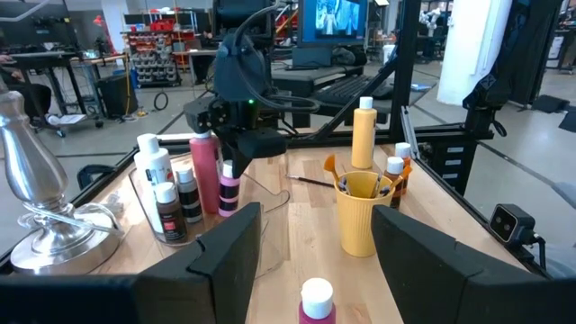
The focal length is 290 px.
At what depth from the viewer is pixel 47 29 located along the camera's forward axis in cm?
339.0

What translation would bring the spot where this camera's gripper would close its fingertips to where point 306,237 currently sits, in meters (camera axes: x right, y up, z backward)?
(0.017, -0.101, -0.377)

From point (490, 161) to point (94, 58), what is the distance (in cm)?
451.5

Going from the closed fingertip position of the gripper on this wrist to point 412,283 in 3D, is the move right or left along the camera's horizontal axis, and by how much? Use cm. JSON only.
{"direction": "right", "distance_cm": 2.3}

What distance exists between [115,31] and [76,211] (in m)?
5.09

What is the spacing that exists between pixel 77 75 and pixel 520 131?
526.8 cm

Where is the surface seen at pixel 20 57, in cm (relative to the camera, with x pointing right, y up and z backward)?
(-313.9, 125.0, -335.8)

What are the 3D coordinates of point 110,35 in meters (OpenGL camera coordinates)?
(-2.795, 2.004, -4.476)

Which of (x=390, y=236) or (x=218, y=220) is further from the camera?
(x=218, y=220)

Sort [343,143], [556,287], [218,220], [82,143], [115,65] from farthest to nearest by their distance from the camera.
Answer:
[115,65]
[82,143]
[343,143]
[218,220]
[556,287]

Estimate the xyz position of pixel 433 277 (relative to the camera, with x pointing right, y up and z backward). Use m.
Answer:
(0.034, -0.027, -0.069)

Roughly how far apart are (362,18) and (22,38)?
13.395 ft

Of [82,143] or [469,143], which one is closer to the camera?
[469,143]

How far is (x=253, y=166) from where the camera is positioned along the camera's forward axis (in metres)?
0.74

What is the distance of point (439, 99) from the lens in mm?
3850

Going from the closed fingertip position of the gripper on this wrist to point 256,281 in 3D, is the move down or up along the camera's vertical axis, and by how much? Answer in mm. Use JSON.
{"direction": "down", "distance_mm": 143}

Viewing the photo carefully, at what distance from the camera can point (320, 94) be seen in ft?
3.50

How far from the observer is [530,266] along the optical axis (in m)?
0.41

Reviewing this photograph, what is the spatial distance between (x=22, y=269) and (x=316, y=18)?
3.524 ft

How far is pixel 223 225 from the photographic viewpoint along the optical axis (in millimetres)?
85

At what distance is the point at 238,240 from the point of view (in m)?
0.07

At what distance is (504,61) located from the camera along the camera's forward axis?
2.499 feet

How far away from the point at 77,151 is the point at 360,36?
2.96m

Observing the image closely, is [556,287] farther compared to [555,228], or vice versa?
[555,228]

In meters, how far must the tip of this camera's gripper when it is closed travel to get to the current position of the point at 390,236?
0.03

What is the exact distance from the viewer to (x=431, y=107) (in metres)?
3.63

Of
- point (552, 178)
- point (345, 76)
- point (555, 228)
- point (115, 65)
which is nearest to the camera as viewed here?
point (345, 76)
